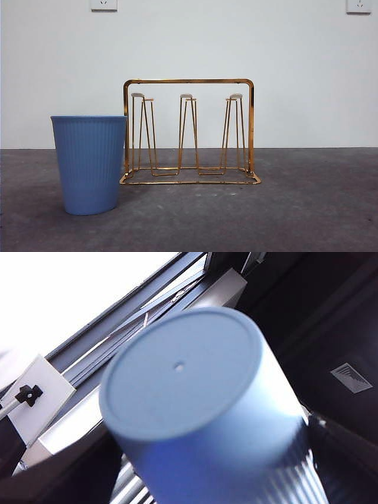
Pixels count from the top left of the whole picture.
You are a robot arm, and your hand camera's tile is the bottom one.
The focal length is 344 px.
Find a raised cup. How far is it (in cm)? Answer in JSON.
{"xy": [197, 424], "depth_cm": 9.3}
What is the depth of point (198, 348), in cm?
11.2
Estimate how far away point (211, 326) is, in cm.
11.8
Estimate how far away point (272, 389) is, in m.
0.10
